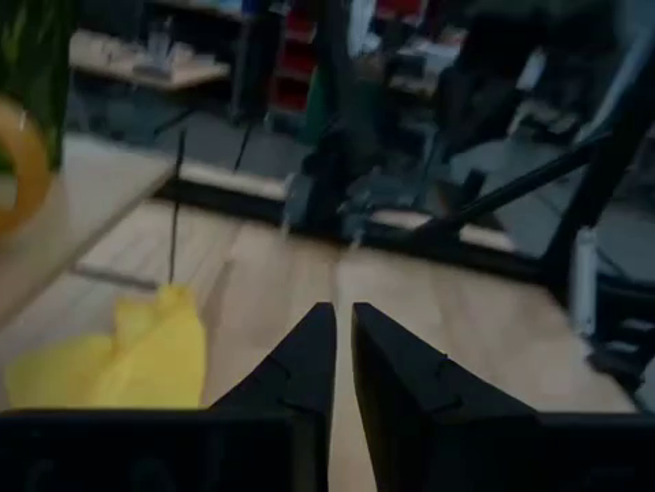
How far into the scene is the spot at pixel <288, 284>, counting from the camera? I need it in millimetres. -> 540 millimetres
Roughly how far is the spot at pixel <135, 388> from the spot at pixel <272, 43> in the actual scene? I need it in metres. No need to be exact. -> 3.68 metres
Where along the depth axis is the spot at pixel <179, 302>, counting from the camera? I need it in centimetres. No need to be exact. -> 39 centimetres
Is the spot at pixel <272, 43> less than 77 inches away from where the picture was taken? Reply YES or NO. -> NO
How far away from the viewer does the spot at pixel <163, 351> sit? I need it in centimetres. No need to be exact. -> 35 centimetres
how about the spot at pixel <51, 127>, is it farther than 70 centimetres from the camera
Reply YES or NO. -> NO
